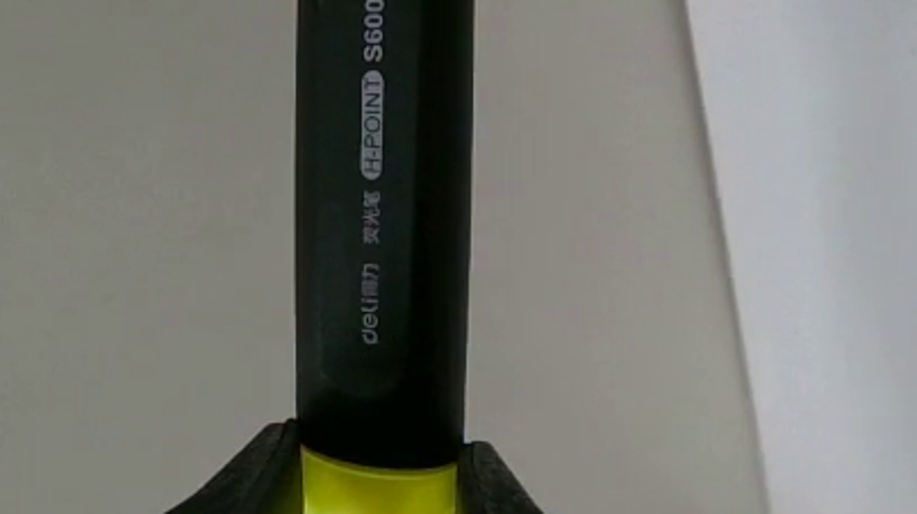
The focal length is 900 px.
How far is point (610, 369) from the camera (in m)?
0.48
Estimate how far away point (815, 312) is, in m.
0.42
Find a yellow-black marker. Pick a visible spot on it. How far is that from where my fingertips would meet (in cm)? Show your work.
Where the fingertips would meet: at (380, 452), depth: about 14.9 cm
Yellow-black marker: at (383, 76), depth: about 11.8 cm
Ahead = object depth - fingertip depth = 11.8 - 14.9 = -3.1 cm
Right of the fingertips: about 0.2 cm
Down from the fingertips: about -5.3 cm
Straight-line distance = sqrt(ahead^2 + right^2 + down^2) = sqrt((-3.1)^2 + 0.2^2 + (-5.3)^2) = 6.1 cm
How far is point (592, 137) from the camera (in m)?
0.41
